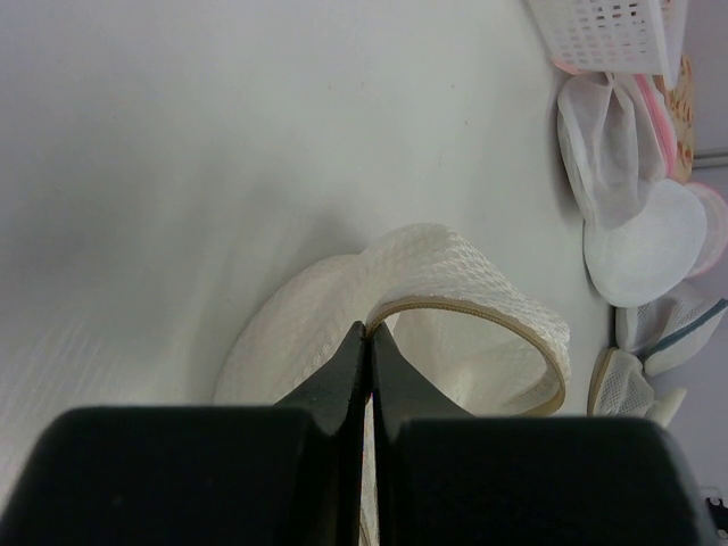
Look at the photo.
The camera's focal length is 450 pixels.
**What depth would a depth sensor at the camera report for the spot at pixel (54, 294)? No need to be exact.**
14 centimetres.

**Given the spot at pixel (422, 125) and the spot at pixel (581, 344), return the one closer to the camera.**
The spot at pixel (422, 125).

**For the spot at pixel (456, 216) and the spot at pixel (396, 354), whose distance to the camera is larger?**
The spot at pixel (456, 216).

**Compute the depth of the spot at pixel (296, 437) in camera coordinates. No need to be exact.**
3 centimetres.

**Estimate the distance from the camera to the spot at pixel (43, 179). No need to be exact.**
14 centimetres.

